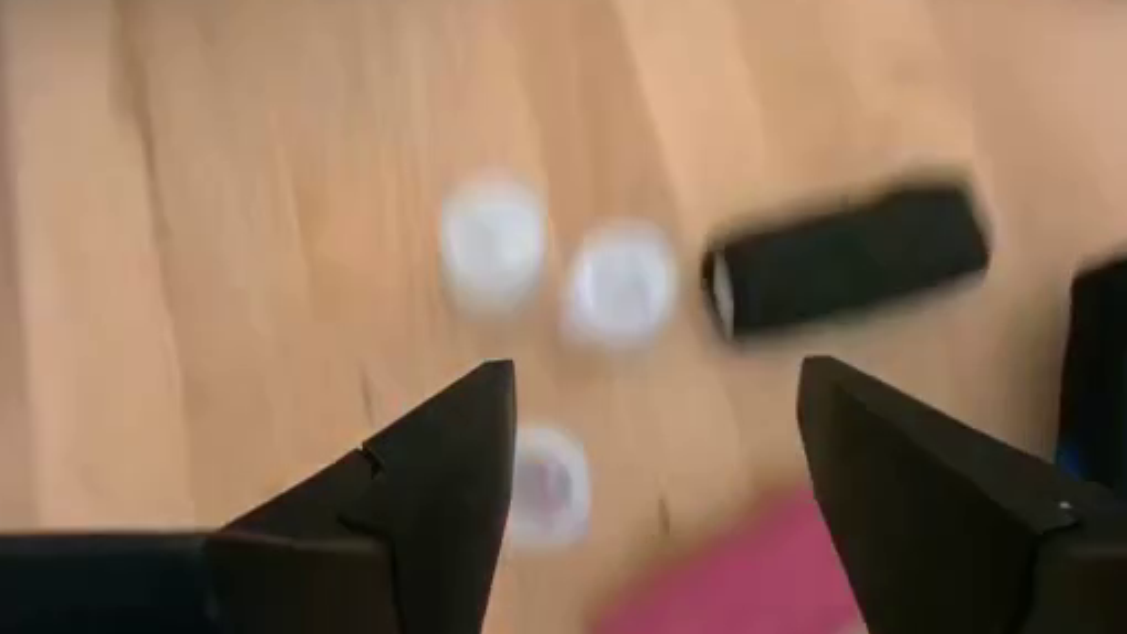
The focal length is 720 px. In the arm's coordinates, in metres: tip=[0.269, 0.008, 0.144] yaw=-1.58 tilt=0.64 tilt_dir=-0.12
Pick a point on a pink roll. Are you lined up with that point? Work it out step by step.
Pink roll: at (736, 582)
Where the gripper would land, going straight down: (582, 428)
Offset right in the picture ~ 0.051 m
Offset up in the picture ~ -0.051 m
Picture right, in the arm's axes = (cos(yaw), sin(yaw)) = (cos(-1.58), sin(-1.58)) = (-0.009, -1.000)
Picture up, in the arm's axes = (-sin(yaw), cos(yaw)) = (1.000, -0.009)
Move = offset right * picture right + offset up * picture up = 0.051 * (-0.009, -1.000) + (-0.051) * (1.000, -0.009) = (-0.051, -0.051) m
Goal = tip + move = (0.269, 0.008) + (-0.051, -0.051) = (0.218, -0.043) m
Length of the move = sqrt((-0.051)**2 + (-0.051)**2) = 0.072 m
Lined up (within 0.02 m)? 0.072 >= 0.02, so no
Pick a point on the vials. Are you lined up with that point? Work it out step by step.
Vials: at (619, 283)
Where the gripper would land, going straight down: (582, 428)
Offset right in the picture ~ 0.014 m
Offset up in the picture ~ 0.052 m
Picture right, in the arm's axes = (cos(yaw), sin(yaw)) = (cos(-1.58), sin(-1.58)) = (-0.009, -1.000)
Picture up, in the arm's axes = (-sin(yaw), cos(yaw)) = (1.000, -0.009)
Move = offset right * picture right + offset up * picture up = 0.014 * (-0.009, -1.000) + 0.052 * (1.000, -0.009) = (0.052, -0.014) m
Goal = tip + move = (0.269, 0.008) + (0.052, -0.014) = (0.321, -0.006) m
Length of the move = sqrt(0.052**2 + (-0.014)**2) = 0.054 m
Lined up (within 0.02 m)? 0.054 >= 0.02, so no
